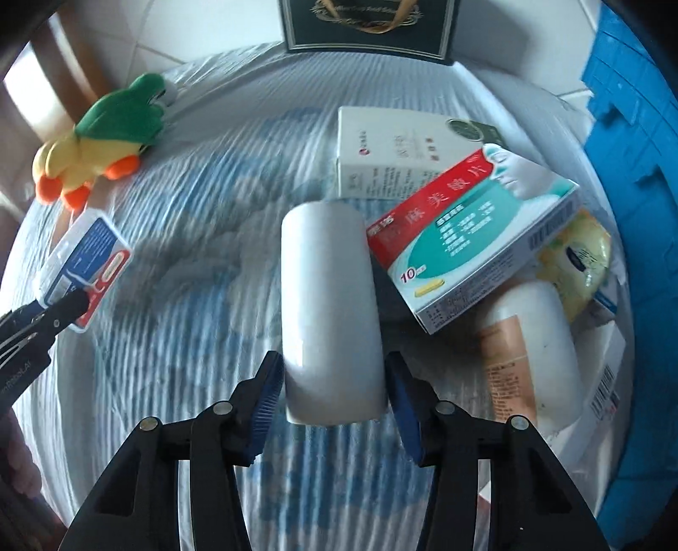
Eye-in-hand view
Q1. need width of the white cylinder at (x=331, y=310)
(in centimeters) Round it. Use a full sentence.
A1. The width across the white cylinder at (x=331, y=310) works out to 4 centimeters.

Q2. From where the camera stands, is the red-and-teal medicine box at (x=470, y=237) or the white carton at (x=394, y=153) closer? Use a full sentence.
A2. The nearer to the camera, of the red-and-teal medicine box at (x=470, y=237) and the white carton at (x=394, y=153), is the red-and-teal medicine box.

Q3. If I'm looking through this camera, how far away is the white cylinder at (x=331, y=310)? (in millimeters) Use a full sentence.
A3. The white cylinder at (x=331, y=310) sits 101 millimeters from the camera.

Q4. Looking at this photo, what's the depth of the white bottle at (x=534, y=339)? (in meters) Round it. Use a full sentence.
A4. The camera sees the white bottle at (x=534, y=339) at a depth of 0.09 meters.

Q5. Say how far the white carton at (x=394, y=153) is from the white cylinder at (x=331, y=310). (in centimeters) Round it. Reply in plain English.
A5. Straight-line distance, the white carton at (x=394, y=153) to the white cylinder at (x=331, y=310): 11 centimeters.

